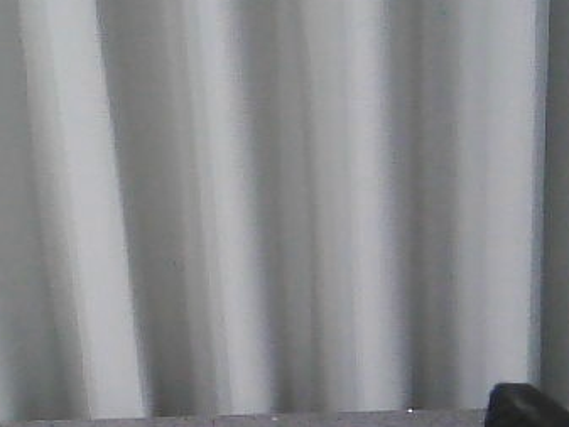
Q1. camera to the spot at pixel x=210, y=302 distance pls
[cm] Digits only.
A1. 80.4

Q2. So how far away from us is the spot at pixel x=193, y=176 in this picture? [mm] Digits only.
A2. 770

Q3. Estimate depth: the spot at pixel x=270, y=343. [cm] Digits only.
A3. 80.4

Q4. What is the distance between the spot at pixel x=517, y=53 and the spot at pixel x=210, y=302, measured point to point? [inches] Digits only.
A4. 14.0

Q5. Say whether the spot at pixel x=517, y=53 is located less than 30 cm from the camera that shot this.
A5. No.

